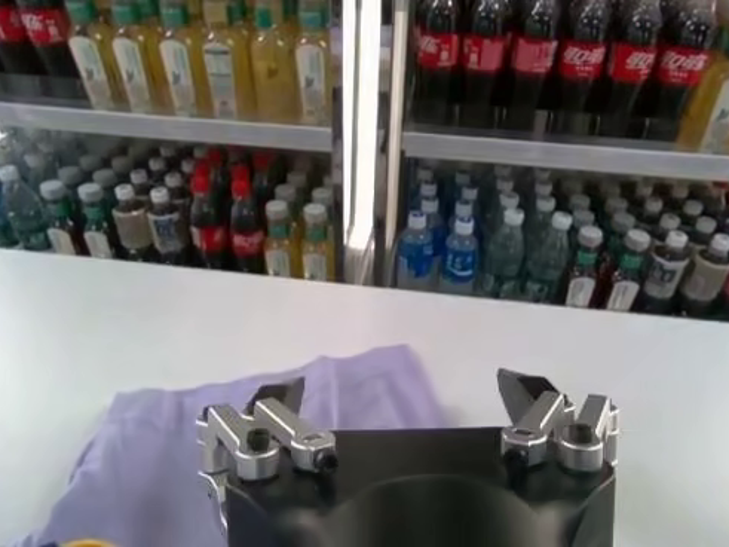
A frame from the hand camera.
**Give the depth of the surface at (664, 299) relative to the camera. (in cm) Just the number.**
83.8

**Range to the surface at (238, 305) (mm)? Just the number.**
292

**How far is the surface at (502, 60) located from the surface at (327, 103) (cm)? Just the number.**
27.4

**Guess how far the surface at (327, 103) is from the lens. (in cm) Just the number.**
77.9

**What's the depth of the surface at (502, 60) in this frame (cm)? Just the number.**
72.7

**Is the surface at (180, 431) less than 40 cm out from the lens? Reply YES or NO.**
YES

